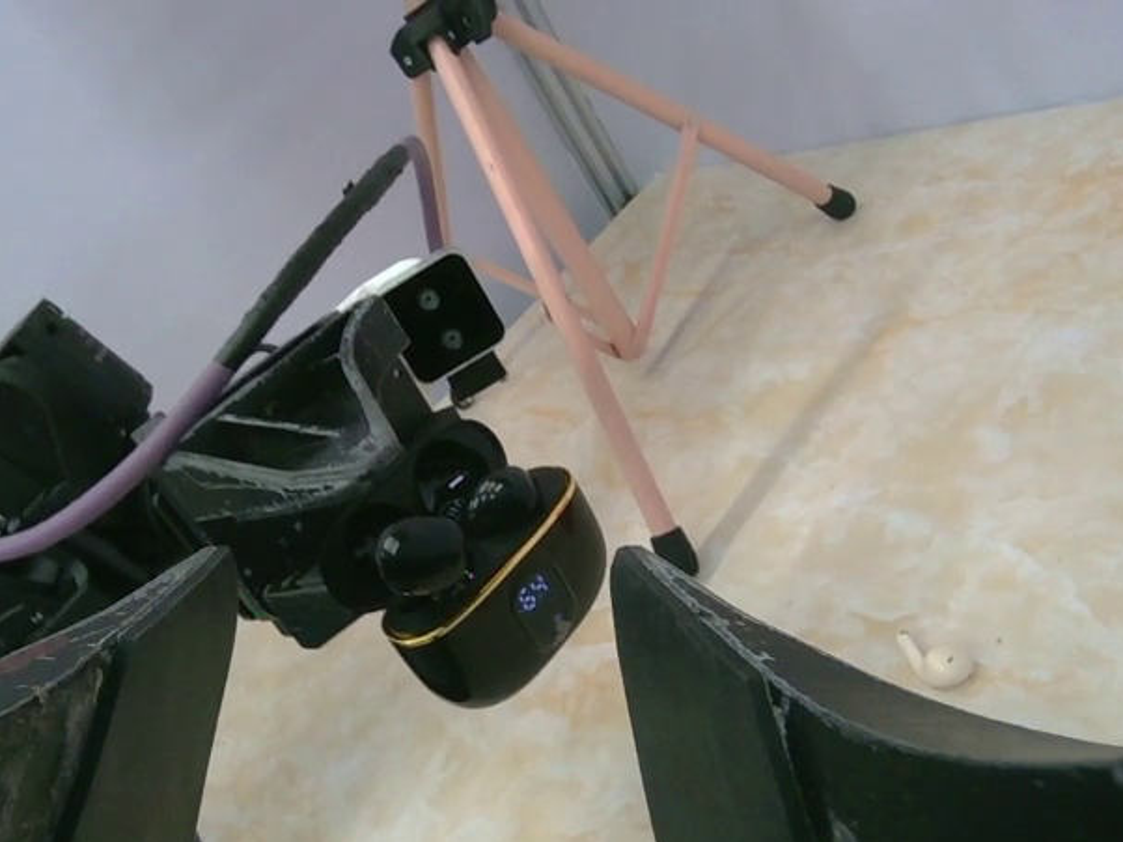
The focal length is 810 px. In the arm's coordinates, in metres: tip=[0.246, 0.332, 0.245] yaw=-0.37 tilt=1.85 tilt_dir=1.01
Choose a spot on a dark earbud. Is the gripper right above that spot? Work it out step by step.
Dark earbud: at (420, 549)
Spot straight below the gripper: (476, 626)
Gap right in the picture ≈ -0.002 m
Gap up in the picture ≈ 0.007 m
Picture right, in the arm's axes = (cos(yaw), sin(yaw)) = (cos(-0.37), sin(-0.37)) = (0.932, -0.362)
Picture up, in the arm's axes = (-sin(yaw), cos(yaw)) = (0.362, 0.932)
Move = gap right × picture right + gap up × picture up = -0.002 × (0.932, -0.362) + 0.007 × (0.362, 0.932) = (0.001, 0.007) m
Target = tip + move = (0.246, 0.332) + (0.001, 0.007) = (0.247, 0.339) m
Distance to move = √(0.001² + 0.007²) = 0.007 m
Lined up (within 0.02 m)? 0.007 < 0.02, so yes
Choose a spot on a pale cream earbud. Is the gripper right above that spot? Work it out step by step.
Pale cream earbud: at (942, 667)
Spot straight below the gripper: (476, 626)
Gap right in the picture ≈ 0.091 m
Gap up in the picture ≈ 0.102 m (as if seen from straight overhead; perspective puts the point's pixel below the landing spot)
Picture right, in the arm's axes = (cos(yaw), sin(yaw)) = (cos(-0.37), sin(-0.37)) = (0.932, -0.362)
Picture up, in the arm's axes = (-sin(yaw), cos(yaw)) = (0.362, 0.932)
Move = gap right × picture right + gap up × picture up = 0.091 × (0.932, -0.362) + 0.102 × (0.362, 0.932) = (0.122, 0.062) m
Target = tip + move = (0.246, 0.332) + (0.122, 0.062) = (0.368, 0.394) m
Distance to move = √(0.122² + 0.062²) = 0.137 m
Lined up (within 0.02 m)? 0.137 ≥ 0.02, so no
